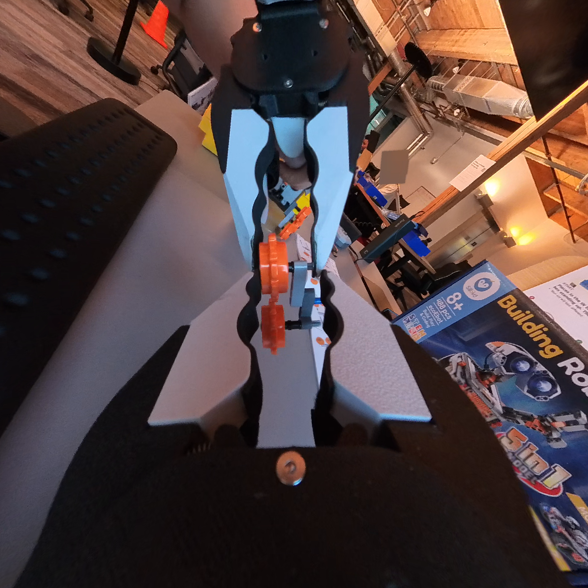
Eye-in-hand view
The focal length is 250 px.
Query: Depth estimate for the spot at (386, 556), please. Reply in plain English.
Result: From the lens, the spot at (386, 556) is about 1.6 inches away.
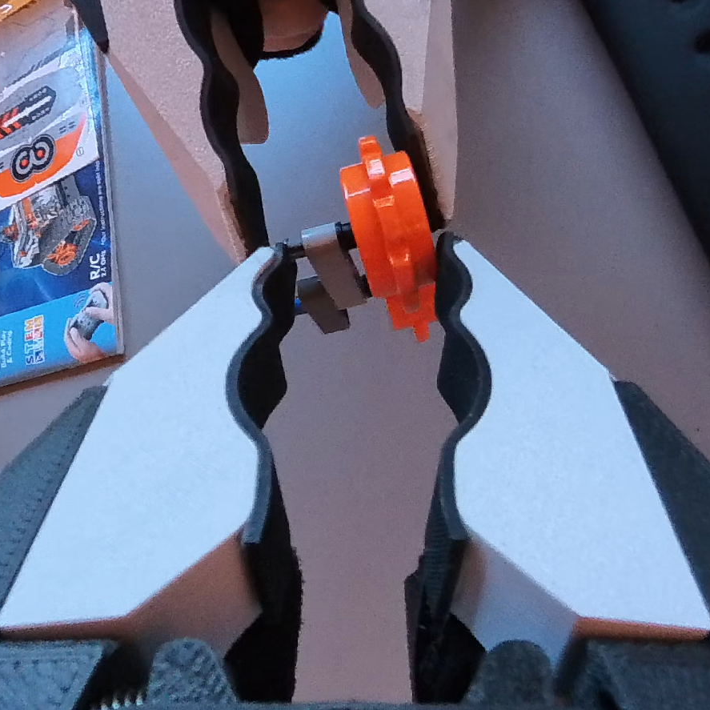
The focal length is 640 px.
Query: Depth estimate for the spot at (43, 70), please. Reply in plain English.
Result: From the lens, the spot at (43, 70) is about 14.0 inches away.
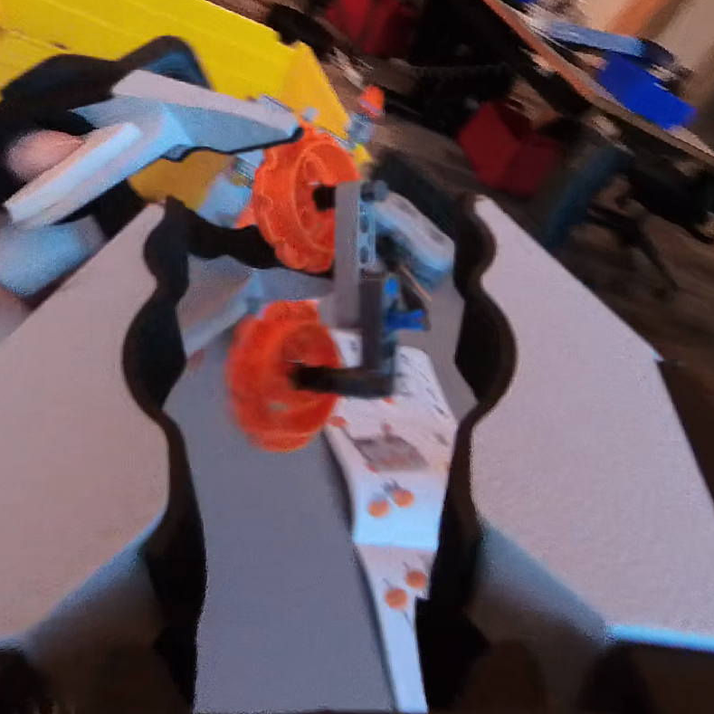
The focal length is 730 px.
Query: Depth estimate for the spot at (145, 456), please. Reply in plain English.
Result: From the lens, the spot at (145, 456) is about 3.2 inches away.
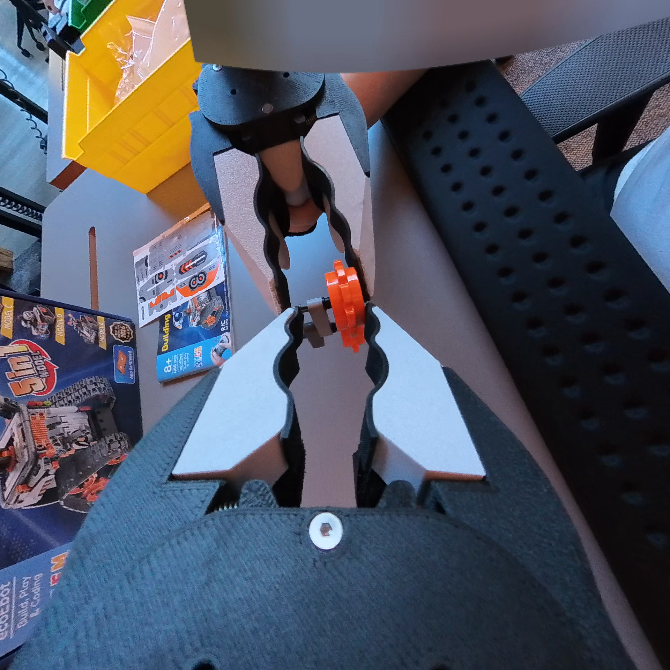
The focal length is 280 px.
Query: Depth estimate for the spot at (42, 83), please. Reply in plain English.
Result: From the lens, the spot at (42, 83) is about 110.2 inches away.
